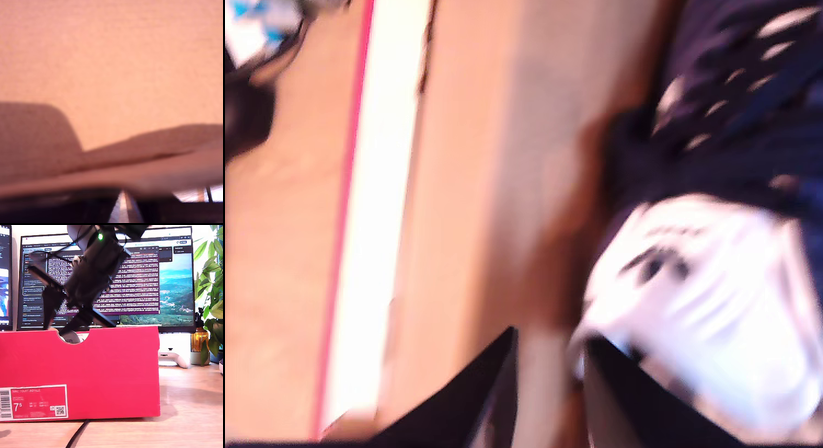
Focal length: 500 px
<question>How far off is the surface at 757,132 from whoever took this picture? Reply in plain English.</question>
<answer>The surface at 757,132 has a depth from the camera of 13.3 cm.</answer>
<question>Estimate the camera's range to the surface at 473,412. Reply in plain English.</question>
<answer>Relative to the camera, the surface at 473,412 sits at a depth of 8.7 cm.</answer>
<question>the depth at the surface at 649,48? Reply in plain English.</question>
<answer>The distance from the camera to the surface at 649,48 is 17.1 cm.</answer>
